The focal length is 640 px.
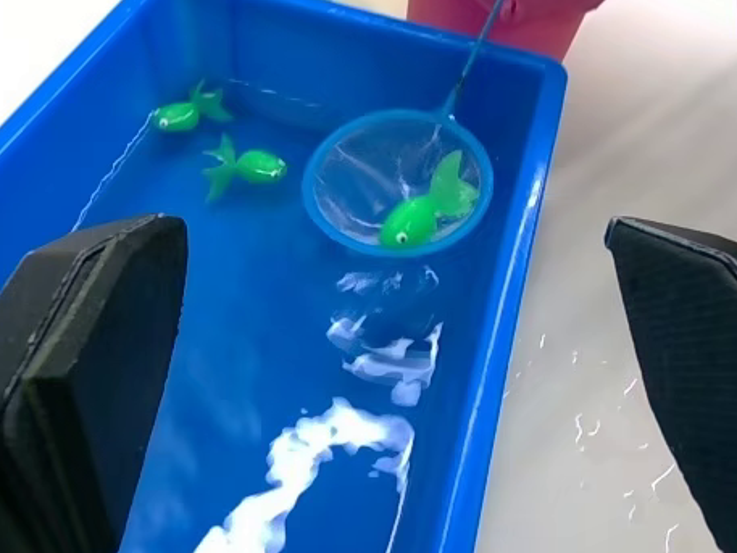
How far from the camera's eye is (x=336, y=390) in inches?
9.71

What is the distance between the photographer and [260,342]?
258 millimetres

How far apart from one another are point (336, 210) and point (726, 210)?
0.226 meters

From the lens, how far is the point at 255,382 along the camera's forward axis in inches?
9.76

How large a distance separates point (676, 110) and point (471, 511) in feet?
1.057

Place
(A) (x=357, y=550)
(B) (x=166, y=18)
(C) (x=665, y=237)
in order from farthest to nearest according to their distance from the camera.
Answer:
(B) (x=166, y=18) → (A) (x=357, y=550) → (C) (x=665, y=237)

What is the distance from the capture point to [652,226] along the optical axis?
89 millimetres

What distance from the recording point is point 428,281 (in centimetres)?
27.2

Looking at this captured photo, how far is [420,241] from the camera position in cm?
25.1

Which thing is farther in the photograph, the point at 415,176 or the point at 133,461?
the point at 415,176

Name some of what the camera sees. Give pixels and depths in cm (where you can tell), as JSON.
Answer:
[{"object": "small green plastic fish", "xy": [413, 218], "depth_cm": 25.2}, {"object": "blue-rimmed mesh net", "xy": [397, 181]}]

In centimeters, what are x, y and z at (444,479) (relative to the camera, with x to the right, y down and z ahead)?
(2.1, 5.6, 17.7)

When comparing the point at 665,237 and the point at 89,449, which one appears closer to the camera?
the point at 89,449

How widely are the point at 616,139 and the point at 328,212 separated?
0.206 m

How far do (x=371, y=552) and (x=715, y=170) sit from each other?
0.293 metres

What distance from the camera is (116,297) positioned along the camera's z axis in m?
0.068

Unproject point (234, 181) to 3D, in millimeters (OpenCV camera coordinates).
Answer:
(-64, -46, 303)

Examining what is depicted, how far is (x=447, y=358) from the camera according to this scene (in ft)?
0.806
